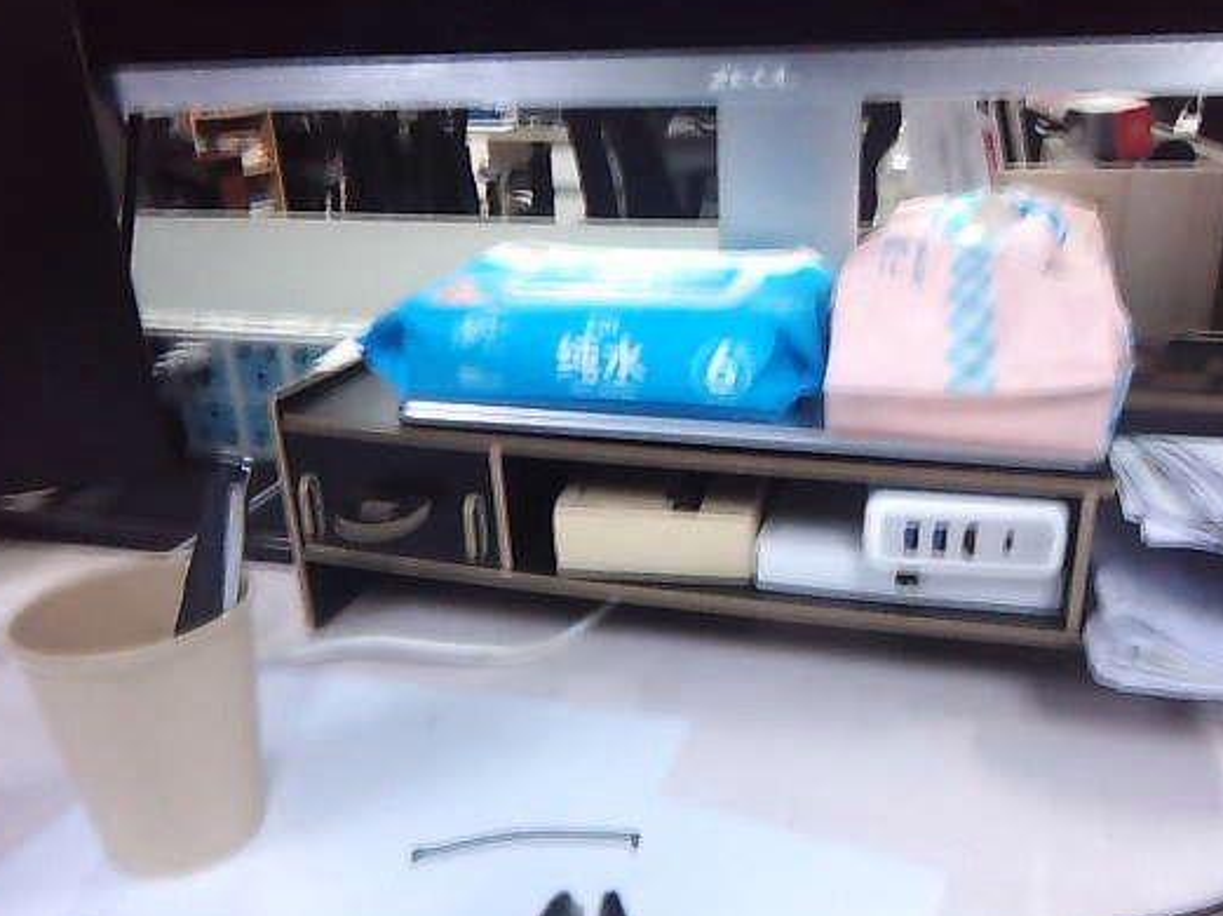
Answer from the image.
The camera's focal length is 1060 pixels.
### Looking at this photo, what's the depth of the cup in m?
0.336

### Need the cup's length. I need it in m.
0.110

